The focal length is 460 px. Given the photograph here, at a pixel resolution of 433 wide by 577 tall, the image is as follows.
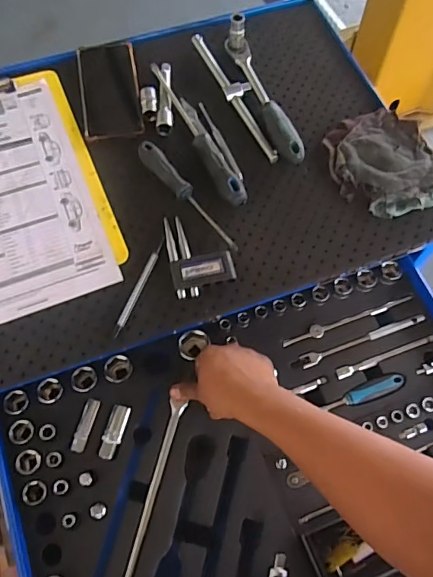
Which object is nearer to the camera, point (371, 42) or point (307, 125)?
point (307, 125)

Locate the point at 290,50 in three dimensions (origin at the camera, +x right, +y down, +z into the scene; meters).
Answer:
(0.113, -0.356, 0.738)

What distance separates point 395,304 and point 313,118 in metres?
0.286

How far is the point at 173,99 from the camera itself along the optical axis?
667 mm

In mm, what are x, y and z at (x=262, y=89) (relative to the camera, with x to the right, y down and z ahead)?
(65, -276, 678)

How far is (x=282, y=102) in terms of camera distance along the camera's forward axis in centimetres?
68.7

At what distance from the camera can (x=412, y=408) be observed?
554 millimetres

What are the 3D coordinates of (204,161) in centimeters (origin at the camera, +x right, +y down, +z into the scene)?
(-1.5, -16.1, 61.5)

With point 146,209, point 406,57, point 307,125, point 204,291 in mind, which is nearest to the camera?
point 204,291

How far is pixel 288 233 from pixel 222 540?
1.233 ft

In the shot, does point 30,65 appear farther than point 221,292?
Yes

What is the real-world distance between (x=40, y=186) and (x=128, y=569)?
476mm

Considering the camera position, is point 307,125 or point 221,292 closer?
point 221,292

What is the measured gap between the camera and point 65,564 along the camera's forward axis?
18.92 inches

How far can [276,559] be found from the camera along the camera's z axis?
0.482 metres

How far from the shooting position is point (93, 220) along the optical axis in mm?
591

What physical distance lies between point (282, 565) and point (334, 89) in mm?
643

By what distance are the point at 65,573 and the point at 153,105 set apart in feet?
1.949

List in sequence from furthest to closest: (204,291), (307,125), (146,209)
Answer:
1. (307,125)
2. (146,209)
3. (204,291)

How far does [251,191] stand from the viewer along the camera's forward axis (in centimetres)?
61.1

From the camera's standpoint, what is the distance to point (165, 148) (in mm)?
635

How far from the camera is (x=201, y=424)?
0.552 m

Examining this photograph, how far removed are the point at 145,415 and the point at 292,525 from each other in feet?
0.718
